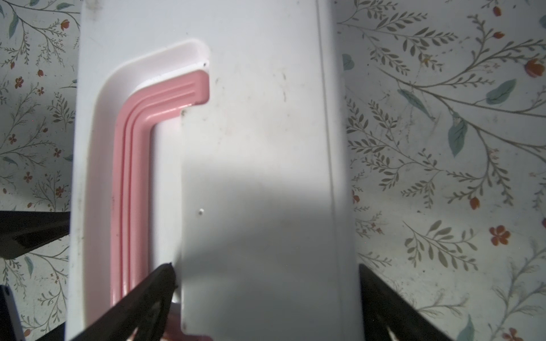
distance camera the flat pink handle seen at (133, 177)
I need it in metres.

I'd estimate 0.10 metres.

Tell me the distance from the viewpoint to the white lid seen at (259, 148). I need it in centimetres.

It's 8 centimetres away.

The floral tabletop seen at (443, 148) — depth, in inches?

It's roughly 7 inches from the lens.

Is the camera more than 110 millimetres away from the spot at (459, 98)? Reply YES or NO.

YES

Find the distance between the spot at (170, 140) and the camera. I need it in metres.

Around 0.10 metres.

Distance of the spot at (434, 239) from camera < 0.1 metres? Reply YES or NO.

NO

